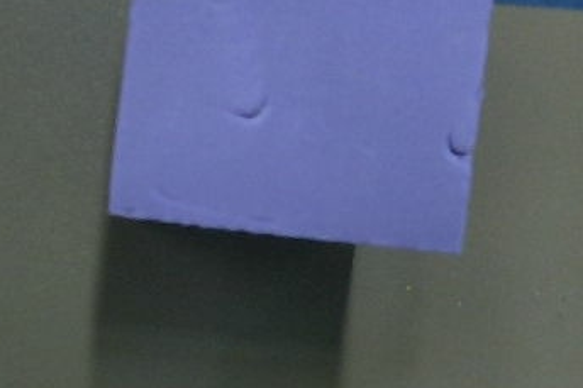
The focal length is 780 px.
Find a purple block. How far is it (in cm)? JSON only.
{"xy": [312, 12], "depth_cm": 12.9}
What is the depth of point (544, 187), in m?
0.197
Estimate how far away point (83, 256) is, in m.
0.187
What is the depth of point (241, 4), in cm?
12.7
